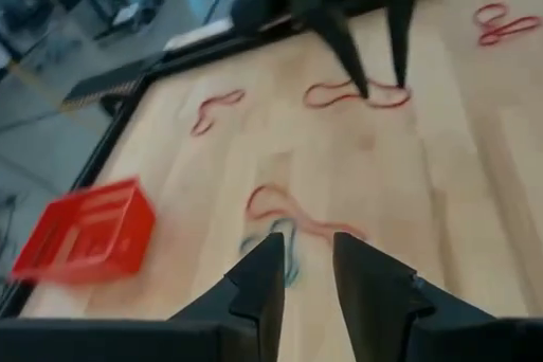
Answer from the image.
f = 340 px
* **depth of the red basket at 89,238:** 45.9 cm.
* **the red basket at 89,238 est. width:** 16.1 cm.
